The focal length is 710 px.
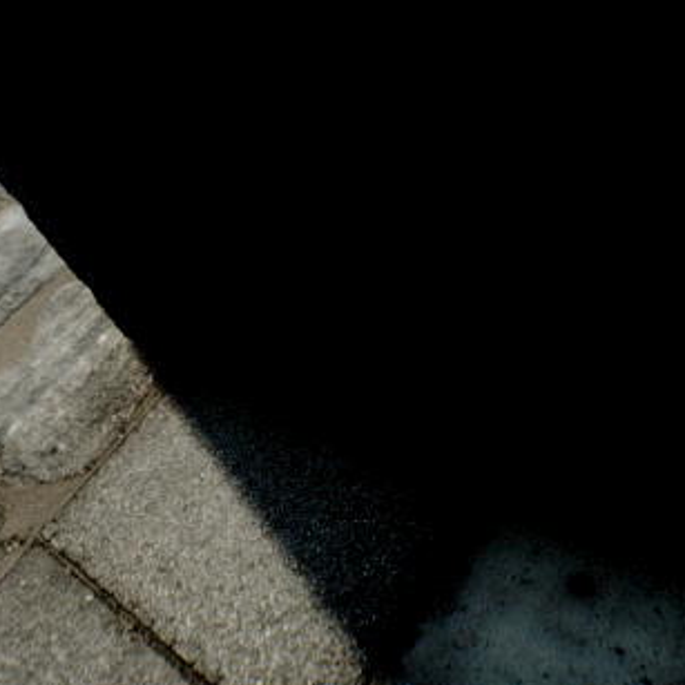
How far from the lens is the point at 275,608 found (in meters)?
3.10

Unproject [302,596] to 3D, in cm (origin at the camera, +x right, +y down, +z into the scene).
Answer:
(-16, 100, 309)

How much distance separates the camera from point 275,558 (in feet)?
10.7

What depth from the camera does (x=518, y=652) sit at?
8.69 ft

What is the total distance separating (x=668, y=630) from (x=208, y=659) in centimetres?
173

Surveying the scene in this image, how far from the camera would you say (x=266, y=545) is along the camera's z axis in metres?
3.31

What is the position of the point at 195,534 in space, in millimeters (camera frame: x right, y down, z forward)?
(-682, 855, 3498)

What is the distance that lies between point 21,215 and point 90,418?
333cm

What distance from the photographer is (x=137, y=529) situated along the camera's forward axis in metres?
3.65

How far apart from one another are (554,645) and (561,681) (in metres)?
0.11

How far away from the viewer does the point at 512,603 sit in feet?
9.05

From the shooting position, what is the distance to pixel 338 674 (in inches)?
112

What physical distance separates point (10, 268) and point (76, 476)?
9.15ft

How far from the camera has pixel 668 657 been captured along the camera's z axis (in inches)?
97.2

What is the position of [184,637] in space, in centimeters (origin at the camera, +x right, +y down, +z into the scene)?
(-65, 118, 318)

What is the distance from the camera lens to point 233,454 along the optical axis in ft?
12.3
